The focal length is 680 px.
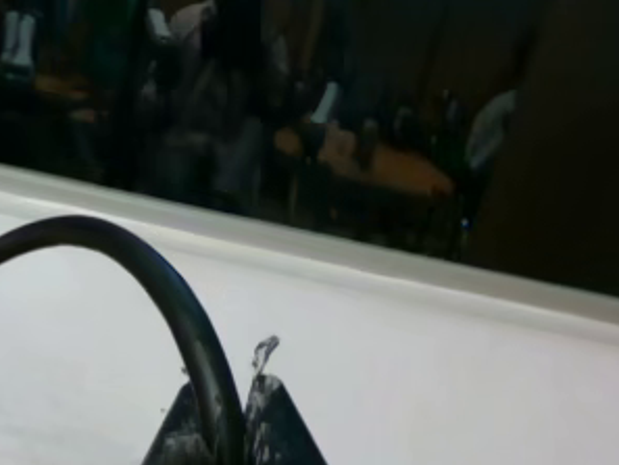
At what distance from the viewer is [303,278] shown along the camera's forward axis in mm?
585

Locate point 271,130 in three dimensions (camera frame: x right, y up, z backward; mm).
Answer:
(-37, 97, -640)

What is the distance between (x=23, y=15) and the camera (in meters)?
0.585

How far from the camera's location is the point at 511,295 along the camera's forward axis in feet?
2.072

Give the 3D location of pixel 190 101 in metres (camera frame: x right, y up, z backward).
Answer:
(-0.113, 0.124, -0.624)

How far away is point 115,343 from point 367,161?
0.289 m

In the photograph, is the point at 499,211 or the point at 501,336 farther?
the point at 499,211

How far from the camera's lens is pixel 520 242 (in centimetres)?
69.9

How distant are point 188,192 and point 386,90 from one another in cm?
21.1

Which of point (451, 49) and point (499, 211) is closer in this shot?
point (451, 49)

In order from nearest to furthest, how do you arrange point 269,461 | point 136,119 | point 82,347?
point 269,461, point 82,347, point 136,119

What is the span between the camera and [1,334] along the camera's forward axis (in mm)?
574

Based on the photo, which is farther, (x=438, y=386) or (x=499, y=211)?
(x=499, y=211)

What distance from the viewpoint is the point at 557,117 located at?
2.178 ft

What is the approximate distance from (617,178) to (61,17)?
21.60 inches

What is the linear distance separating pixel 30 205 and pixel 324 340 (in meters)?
0.279

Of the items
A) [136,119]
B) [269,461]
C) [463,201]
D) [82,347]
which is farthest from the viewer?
[463,201]

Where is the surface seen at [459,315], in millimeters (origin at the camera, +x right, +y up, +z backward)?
(128, -71, -614)

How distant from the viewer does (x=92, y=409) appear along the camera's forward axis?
0.610 m

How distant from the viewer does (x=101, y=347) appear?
0.588m

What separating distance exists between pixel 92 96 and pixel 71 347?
0.232 meters

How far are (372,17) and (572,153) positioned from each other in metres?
0.232

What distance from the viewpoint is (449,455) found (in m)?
0.665
